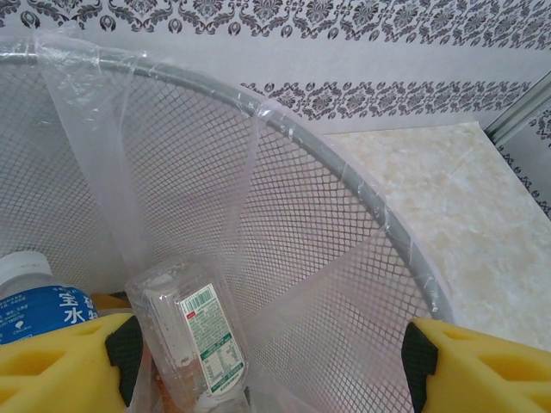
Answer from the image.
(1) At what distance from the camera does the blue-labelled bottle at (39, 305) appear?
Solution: Around 180 mm.
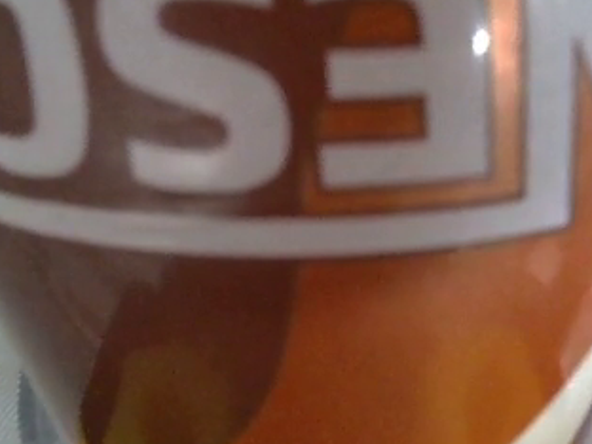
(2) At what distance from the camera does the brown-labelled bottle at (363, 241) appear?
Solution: Around 48 mm.
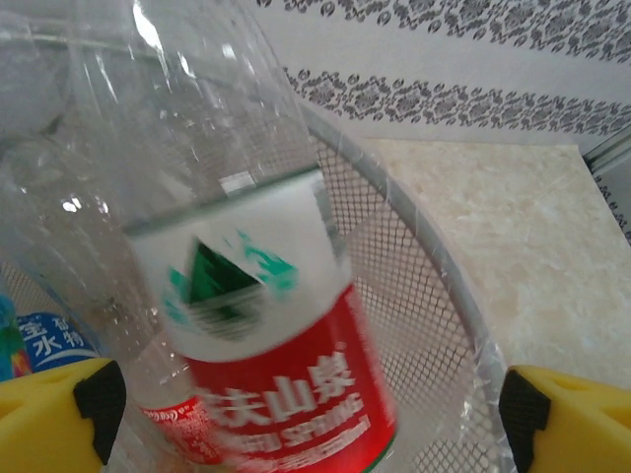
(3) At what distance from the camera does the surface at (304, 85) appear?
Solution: Around 432 mm.
